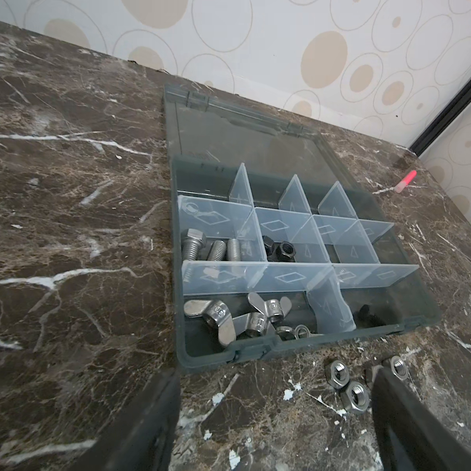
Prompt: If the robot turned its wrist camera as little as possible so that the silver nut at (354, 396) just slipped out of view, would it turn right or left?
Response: left

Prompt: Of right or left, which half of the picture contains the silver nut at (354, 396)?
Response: right

